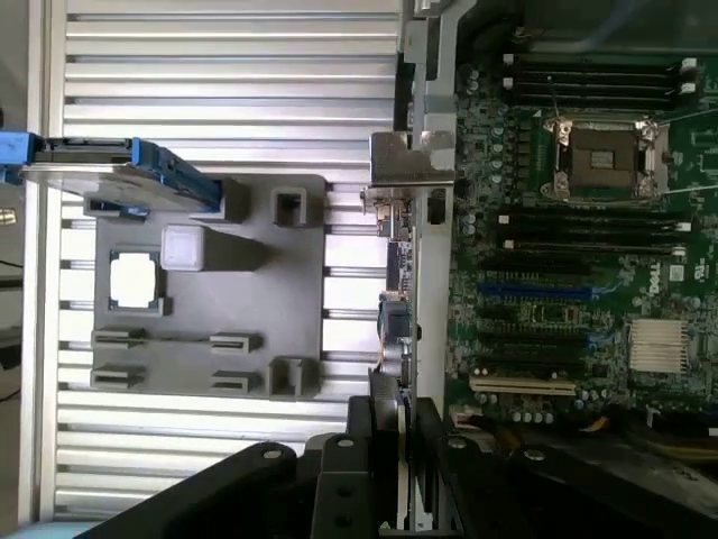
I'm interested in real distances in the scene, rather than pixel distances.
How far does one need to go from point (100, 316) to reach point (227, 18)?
1.006 ft

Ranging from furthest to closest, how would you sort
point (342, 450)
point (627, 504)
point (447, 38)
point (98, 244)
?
point (98, 244) → point (447, 38) → point (342, 450) → point (627, 504)

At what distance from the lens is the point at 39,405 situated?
0.432 m

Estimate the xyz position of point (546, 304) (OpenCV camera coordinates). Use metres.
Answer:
(0.163, 0.026, 0.380)

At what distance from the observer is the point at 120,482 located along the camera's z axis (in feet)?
1.375

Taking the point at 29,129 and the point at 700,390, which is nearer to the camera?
the point at 700,390

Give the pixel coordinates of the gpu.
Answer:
(393, 320)

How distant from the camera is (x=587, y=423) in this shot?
35.7cm

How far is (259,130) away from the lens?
41.6 centimetres

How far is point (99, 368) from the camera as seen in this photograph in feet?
1.297

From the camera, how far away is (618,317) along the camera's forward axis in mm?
375

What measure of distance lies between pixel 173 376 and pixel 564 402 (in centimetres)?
34.9

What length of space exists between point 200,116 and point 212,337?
210 millimetres

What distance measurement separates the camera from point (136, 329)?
399mm

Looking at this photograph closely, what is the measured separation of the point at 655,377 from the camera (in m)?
0.373

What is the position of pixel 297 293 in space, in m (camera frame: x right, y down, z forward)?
(-0.055, 0.017, 0.404)

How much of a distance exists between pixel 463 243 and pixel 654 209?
0.163 metres
